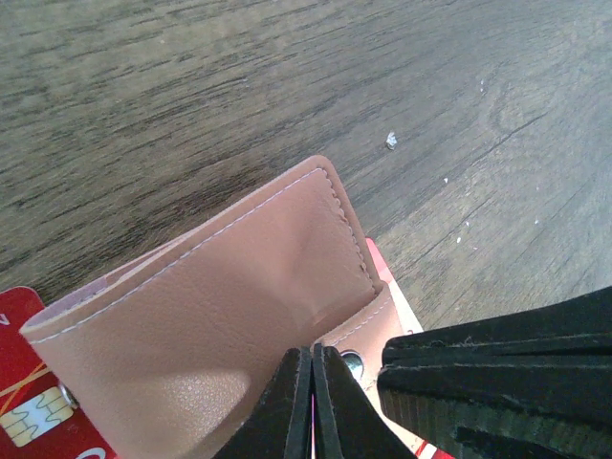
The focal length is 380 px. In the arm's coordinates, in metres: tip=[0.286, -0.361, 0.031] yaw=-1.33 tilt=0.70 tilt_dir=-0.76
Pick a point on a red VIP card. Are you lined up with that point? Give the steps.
Red VIP card: pixel (41, 426)
Where the gripper would land if lowered straight down: (312, 369)
Error right in the image ≈ -0.057 m
Error up in the image ≈ -0.006 m
Image right, in the arm's axes = (cos(yaw), sin(yaw)) = (cos(-1.33), sin(-1.33)) = (0.238, -0.971)
Image up, in the arm's axes = (-sin(yaw), cos(yaw)) = (0.971, 0.238)
Move = error right × image right + error up × image up = -0.057 × (0.238, -0.971) + (-0.006) × (0.971, 0.238) = (-0.019, 0.054) m
New position = tip + move = (0.286, -0.361) + (-0.019, 0.054) = (0.267, -0.307) m
Length of the move = √((-0.019)² + 0.054²) = 0.057 m
Lined up (within 0.02 m)? 0.057 ≥ 0.02, so no
